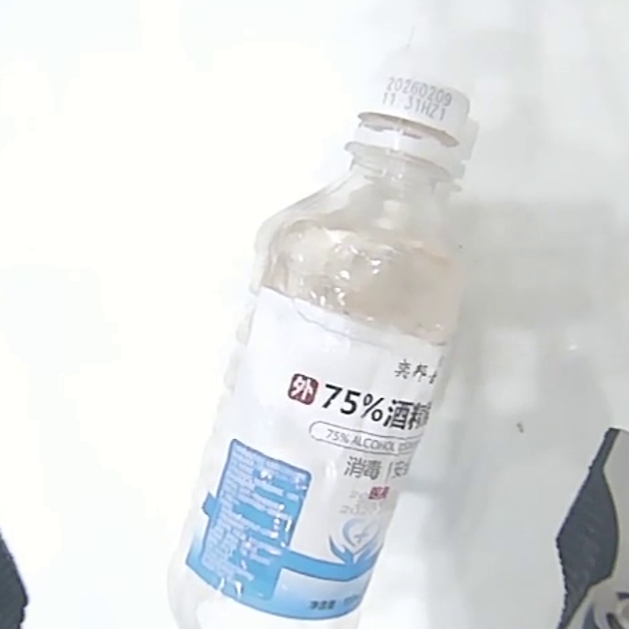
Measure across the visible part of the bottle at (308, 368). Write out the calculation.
Physical size ≈ 5.7 cm
Opposite edges: (237, 350), (434, 402)
Size in pixels = √((434 − 237)² + (402 − 350)²) = 204 px
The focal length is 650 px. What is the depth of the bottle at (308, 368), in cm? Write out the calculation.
Distance from the camera = focal length × physical size / size in pixels = 650 × 5.7 / 204 = 18.2 cm
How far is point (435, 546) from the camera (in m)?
0.247
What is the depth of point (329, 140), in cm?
21.5
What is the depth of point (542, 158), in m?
0.206
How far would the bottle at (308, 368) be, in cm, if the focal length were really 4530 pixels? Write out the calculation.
Distance from the camera = focal length × physical size / size in pixels = 4530 × 5.7 / 204 = 126.6 cm
